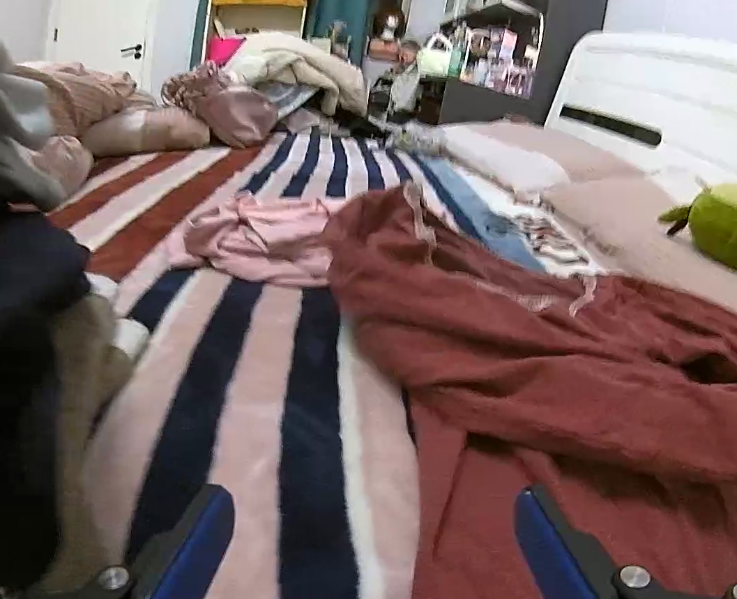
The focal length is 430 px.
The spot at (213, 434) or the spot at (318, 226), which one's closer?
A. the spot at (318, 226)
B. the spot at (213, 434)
B.
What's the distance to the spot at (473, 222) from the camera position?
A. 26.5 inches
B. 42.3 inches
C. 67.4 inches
A.
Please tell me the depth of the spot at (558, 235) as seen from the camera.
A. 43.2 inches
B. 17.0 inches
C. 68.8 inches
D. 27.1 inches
D.
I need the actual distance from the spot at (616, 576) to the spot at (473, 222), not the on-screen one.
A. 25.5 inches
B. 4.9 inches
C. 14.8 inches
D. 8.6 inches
A.
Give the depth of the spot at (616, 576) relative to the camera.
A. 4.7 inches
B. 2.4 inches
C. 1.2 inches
B.
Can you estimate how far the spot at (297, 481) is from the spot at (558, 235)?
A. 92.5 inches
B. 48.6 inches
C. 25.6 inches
C.
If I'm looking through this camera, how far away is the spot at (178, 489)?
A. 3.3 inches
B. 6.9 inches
B.
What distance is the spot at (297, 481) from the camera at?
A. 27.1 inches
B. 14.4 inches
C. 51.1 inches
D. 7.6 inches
D.
